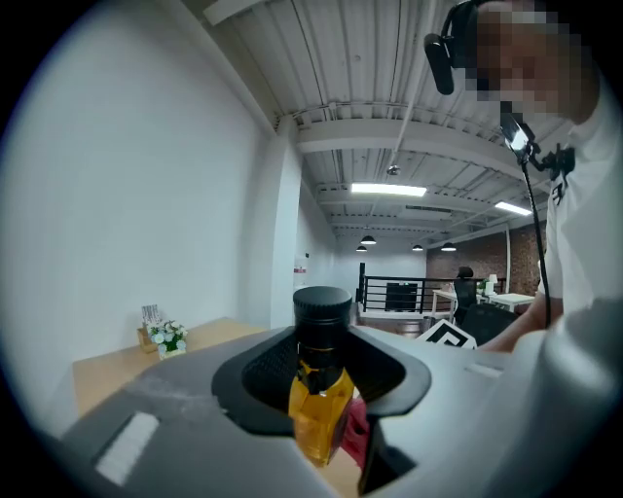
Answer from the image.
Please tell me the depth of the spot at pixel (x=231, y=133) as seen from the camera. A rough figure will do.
approx. 88cm
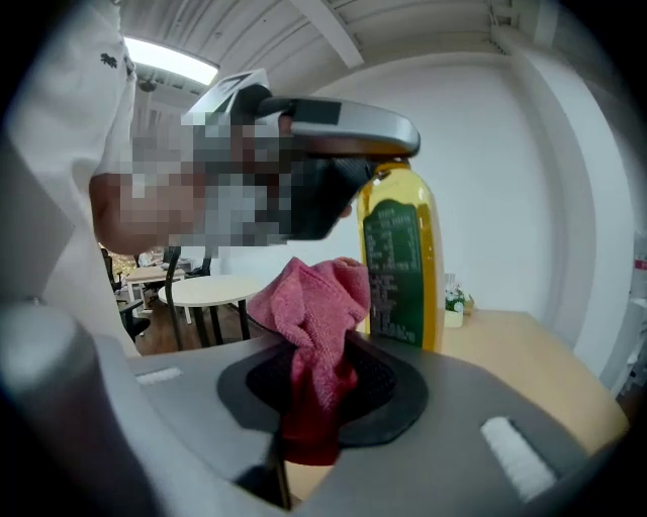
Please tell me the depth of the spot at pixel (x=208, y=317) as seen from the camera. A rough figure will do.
approx. 202cm
